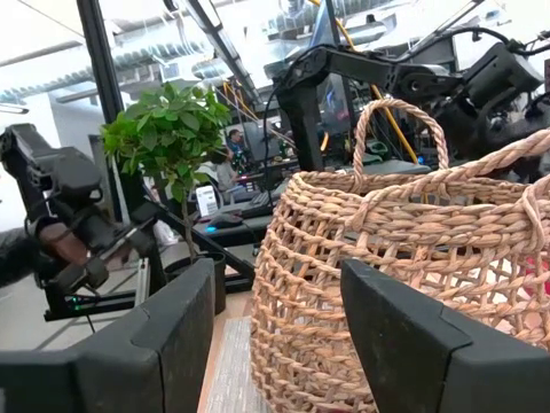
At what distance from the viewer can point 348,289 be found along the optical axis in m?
0.10

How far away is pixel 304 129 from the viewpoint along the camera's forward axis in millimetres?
748

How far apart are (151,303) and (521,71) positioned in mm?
574

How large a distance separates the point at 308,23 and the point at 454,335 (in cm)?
568.3

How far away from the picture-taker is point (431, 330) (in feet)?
0.22

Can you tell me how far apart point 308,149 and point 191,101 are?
26.1 centimetres

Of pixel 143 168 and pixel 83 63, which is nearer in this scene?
pixel 143 168

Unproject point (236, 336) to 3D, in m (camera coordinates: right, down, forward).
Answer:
(-0.061, 0.206, 0.582)

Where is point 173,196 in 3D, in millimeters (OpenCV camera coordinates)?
(-185, -18, 665)

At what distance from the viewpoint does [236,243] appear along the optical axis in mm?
1163

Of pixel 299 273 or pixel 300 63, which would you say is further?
pixel 300 63

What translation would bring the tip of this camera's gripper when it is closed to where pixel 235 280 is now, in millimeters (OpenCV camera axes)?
(-90, 142, 692)

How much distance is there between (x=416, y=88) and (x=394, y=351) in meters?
0.57

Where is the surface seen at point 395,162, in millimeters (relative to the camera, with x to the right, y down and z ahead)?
(427, -157, 1349)

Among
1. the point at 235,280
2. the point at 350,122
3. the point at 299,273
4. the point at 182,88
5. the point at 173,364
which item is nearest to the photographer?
the point at 173,364

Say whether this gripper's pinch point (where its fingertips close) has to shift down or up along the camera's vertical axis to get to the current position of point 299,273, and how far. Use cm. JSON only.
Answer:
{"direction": "down", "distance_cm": 2.7}

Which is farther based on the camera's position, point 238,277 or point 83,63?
point 83,63

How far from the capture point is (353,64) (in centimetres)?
64.4

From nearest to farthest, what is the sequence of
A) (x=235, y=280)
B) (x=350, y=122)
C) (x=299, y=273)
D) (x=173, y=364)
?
(x=173, y=364) → (x=299, y=273) → (x=235, y=280) → (x=350, y=122)

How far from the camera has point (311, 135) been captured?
2.470 ft

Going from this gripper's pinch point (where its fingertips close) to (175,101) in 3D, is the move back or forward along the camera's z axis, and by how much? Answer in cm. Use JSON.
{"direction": "forward", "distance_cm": 48.6}

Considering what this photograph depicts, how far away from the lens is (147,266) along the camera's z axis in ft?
2.51

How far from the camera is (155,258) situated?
77.5 centimetres

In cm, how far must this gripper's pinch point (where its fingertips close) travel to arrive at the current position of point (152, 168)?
58.0

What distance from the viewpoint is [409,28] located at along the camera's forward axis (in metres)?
5.30

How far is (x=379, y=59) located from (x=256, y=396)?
53.6 cm

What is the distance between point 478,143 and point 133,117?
1.742 ft
